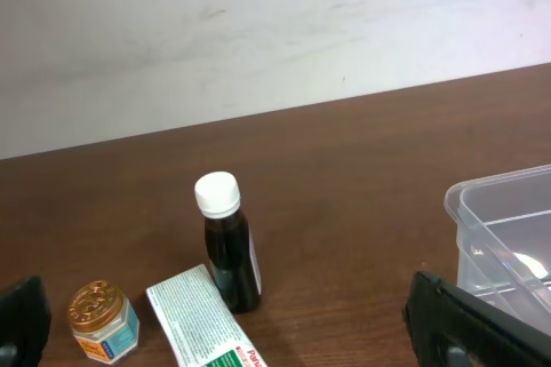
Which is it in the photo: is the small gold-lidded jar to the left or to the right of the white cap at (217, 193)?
left
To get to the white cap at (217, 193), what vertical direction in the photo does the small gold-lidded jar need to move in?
up
